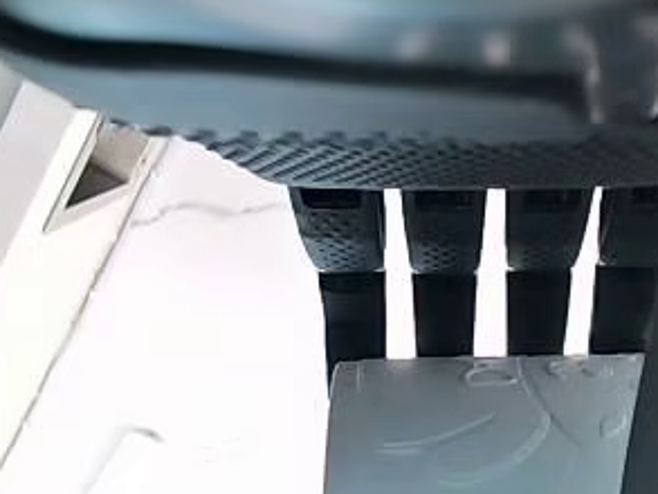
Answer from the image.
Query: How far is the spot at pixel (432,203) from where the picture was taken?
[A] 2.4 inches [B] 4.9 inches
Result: B
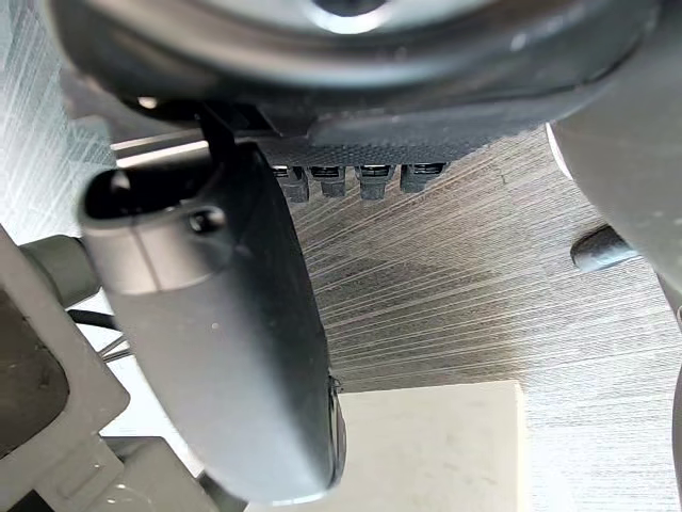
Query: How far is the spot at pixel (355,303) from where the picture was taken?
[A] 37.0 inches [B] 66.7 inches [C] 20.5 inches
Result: A
